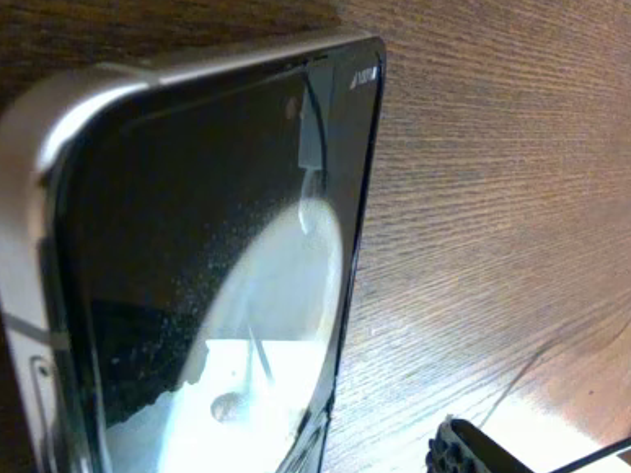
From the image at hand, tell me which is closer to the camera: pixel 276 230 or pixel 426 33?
pixel 276 230

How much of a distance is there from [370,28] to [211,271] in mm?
53

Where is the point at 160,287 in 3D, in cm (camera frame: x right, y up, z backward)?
(-1.9, -0.6, -6.5)

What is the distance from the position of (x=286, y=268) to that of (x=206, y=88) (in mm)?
35

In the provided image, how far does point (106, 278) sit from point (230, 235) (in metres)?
0.02

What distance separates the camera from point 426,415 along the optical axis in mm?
188

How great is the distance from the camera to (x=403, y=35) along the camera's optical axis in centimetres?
10.2

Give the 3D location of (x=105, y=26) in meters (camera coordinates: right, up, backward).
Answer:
(-0.026, 0.026, -0.065)

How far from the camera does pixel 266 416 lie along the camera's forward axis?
0.10 meters

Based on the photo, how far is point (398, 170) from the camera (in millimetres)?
117

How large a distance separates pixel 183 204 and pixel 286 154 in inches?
0.78

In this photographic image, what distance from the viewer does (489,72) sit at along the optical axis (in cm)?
12.7

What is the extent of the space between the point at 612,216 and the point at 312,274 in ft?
0.65

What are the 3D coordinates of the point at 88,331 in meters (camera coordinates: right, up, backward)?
(-0.026, -0.011, -0.059)

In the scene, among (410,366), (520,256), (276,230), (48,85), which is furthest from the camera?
(520,256)

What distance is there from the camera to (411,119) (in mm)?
114

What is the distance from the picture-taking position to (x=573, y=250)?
0.736ft

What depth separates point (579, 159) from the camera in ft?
0.61

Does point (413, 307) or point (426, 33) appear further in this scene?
point (413, 307)

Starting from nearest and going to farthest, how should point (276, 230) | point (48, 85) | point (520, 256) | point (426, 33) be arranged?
point (48, 85) → point (276, 230) → point (426, 33) → point (520, 256)

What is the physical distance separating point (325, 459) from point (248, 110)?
11.3 cm

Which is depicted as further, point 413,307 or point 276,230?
point 413,307

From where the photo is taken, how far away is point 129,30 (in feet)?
0.22
